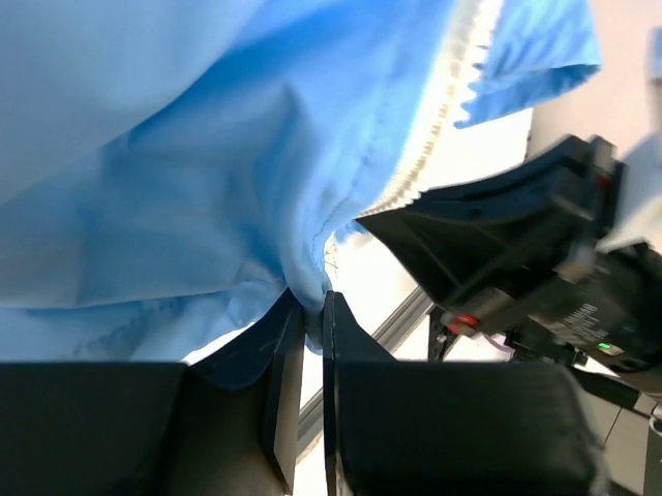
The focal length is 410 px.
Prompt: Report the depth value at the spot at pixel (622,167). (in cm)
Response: 17.5 cm.

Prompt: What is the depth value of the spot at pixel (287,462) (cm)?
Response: 7.5 cm.

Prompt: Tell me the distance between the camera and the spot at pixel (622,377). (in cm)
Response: 19.7 cm.

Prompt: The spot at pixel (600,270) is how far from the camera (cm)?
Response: 17.8 cm.

